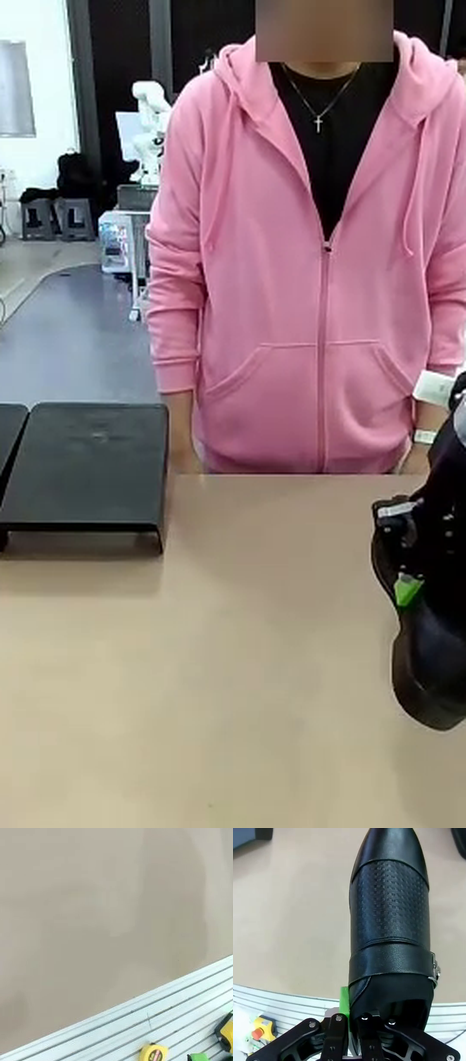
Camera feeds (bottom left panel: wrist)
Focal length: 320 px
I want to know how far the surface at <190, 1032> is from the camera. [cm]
73.1 centimeters
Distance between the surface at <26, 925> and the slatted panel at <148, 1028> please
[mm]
385 millimeters
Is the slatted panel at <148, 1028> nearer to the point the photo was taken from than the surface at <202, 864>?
No
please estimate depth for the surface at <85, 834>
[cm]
45.2 centimeters
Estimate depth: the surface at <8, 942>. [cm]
38.9 centimeters
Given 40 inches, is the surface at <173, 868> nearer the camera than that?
Yes
